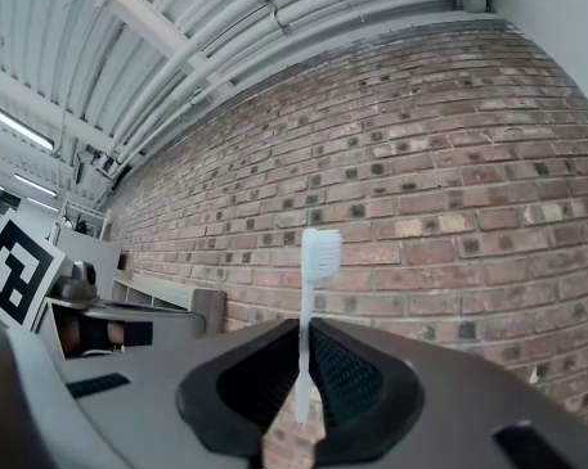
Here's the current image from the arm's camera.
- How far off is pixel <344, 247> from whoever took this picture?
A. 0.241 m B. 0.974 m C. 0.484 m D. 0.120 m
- C. 0.484 m
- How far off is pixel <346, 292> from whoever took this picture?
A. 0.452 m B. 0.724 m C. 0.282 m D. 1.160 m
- A. 0.452 m
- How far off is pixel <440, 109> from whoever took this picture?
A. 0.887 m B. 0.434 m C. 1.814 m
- B. 0.434 m
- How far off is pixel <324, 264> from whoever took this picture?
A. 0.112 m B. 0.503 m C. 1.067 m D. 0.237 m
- A. 0.112 m
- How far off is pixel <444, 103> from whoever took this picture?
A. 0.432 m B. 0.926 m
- A. 0.432 m
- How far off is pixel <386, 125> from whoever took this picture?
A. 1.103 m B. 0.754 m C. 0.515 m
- C. 0.515 m
